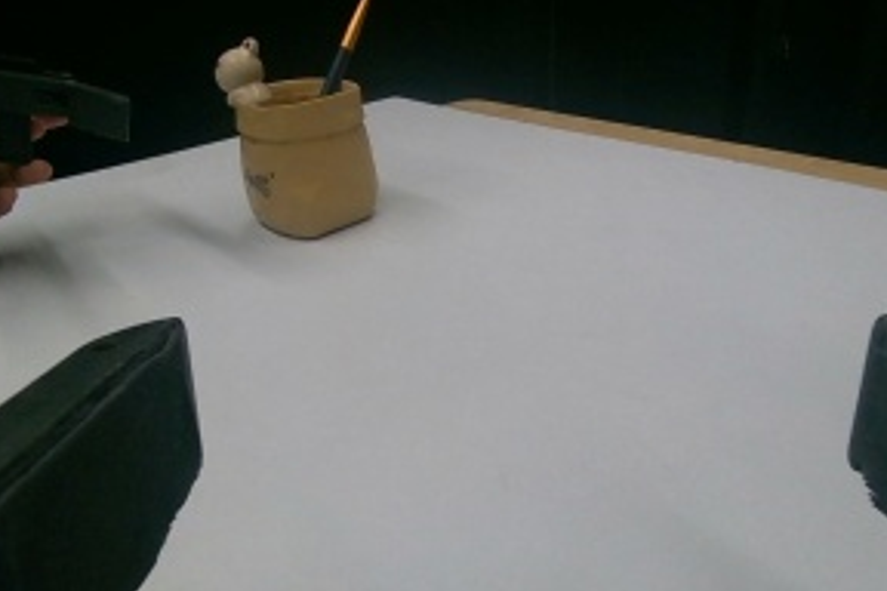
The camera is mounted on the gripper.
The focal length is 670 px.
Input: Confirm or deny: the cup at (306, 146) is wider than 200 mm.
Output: no
